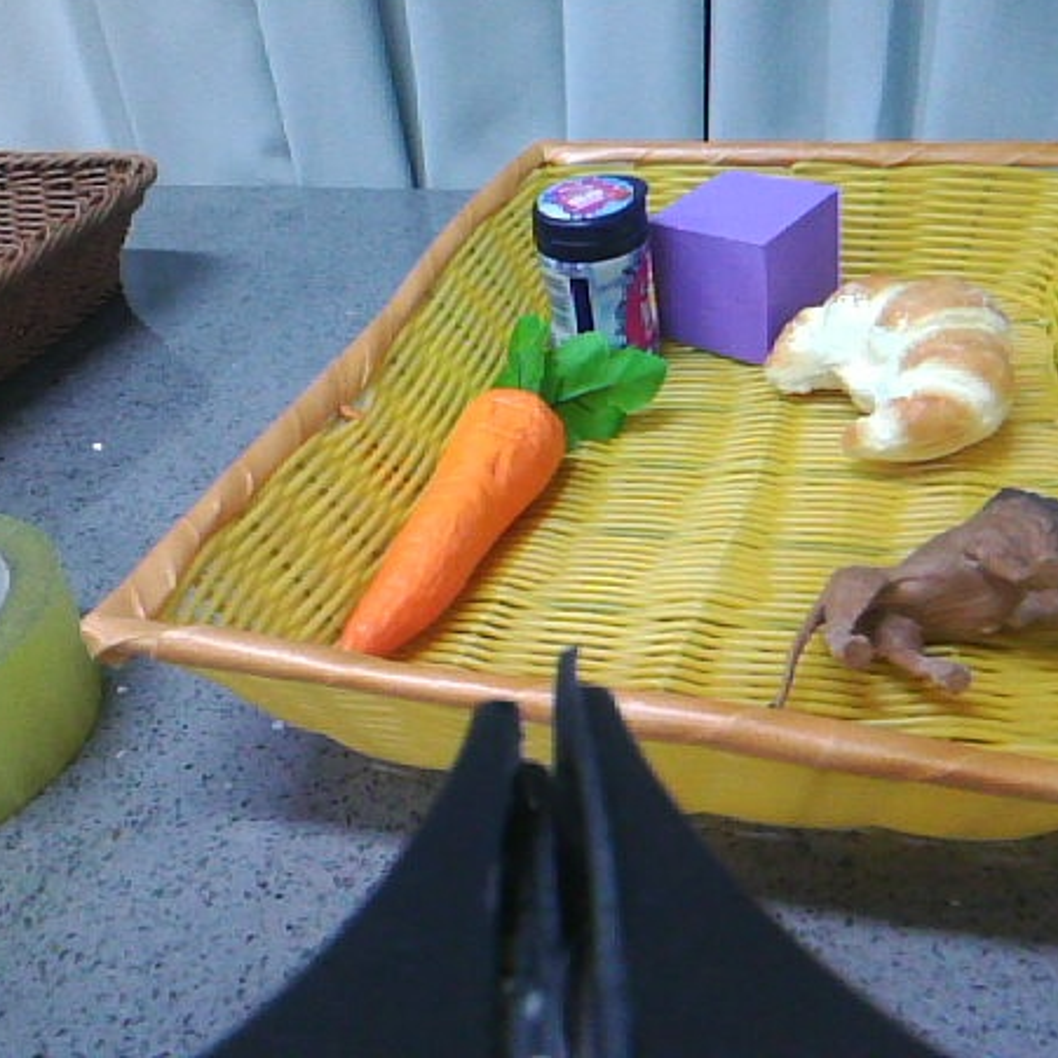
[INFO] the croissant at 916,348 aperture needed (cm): 10
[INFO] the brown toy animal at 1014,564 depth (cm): 33
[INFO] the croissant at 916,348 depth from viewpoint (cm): 43
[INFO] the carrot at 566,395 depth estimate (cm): 46
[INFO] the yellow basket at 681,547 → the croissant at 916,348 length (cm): 12
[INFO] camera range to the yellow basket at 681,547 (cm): 41
